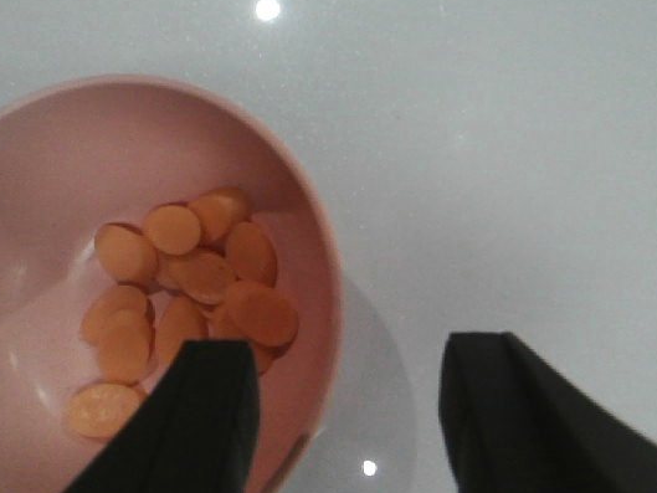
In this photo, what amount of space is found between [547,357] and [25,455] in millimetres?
172

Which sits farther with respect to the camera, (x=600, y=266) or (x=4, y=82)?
(x=4, y=82)

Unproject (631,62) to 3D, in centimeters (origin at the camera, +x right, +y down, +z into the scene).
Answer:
(11.0, -6.7, 21.9)

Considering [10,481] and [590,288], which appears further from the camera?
[590,288]

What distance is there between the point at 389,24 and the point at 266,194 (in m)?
0.086

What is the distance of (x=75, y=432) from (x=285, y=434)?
83 mm

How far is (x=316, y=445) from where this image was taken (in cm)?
21.6

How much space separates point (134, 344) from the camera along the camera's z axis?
0.216 metres

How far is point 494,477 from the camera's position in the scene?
0.078m

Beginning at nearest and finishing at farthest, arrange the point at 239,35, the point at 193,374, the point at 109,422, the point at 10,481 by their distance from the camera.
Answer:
the point at 193,374 → the point at 10,481 → the point at 109,422 → the point at 239,35

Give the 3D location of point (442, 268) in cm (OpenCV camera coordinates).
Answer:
(4.1, 0.8, 21.8)

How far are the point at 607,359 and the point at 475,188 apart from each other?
0.238 feet

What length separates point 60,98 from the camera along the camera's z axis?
0.186m

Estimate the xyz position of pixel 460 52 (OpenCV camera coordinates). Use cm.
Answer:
(5.0, -7.3, 22.8)

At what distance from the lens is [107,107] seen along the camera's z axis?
0.191 metres

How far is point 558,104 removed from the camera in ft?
0.724

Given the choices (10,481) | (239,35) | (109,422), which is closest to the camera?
(10,481)

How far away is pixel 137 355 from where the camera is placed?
216mm

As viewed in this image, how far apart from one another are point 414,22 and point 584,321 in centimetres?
12.6

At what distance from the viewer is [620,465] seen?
0.234ft

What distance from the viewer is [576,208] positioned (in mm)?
215
